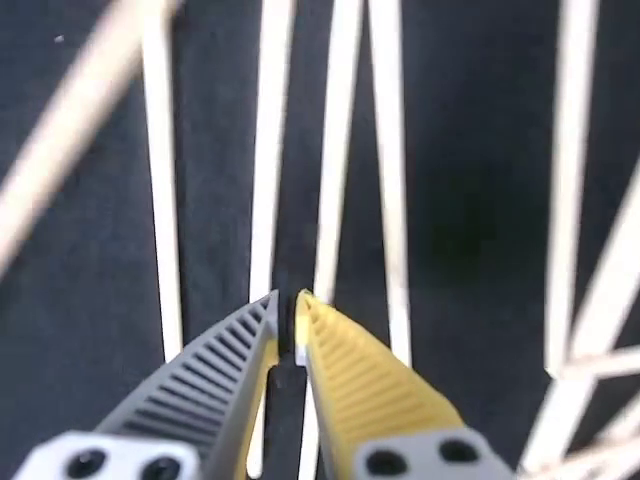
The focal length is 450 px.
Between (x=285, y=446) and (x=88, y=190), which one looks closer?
(x=88, y=190)

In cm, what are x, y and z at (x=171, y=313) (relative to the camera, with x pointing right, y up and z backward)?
(-4.2, -2.5, -14.0)

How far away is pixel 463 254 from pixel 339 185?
0.042 metres

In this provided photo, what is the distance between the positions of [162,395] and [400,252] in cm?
7.3

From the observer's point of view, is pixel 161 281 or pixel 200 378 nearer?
pixel 200 378

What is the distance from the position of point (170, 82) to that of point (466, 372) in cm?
12.5

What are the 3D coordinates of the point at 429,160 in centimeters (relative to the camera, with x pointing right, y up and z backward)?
(3.2, 1.9, -11.9)

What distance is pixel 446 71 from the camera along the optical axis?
11.0cm

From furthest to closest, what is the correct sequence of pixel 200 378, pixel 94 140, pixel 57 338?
pixel 57 338
pixel 94 140
pixel 200 378

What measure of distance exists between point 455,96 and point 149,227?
0.289ft

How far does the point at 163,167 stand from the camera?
4.70 inches

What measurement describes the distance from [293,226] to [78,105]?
0.062 m

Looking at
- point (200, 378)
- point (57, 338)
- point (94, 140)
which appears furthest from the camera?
point (57, 338)

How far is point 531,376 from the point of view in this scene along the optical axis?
5.92 inches

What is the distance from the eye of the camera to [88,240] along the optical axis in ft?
0.422

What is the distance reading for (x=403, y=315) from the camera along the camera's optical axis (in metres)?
0.137

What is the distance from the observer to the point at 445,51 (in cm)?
10.8

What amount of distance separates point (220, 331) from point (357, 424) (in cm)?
4.1

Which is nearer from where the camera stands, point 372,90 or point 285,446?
point 372,90

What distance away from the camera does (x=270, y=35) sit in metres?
0.106

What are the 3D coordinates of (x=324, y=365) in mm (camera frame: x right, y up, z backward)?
(4, -29, -101)

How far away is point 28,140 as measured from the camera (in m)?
0.116

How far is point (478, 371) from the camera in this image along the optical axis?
15.0 cm
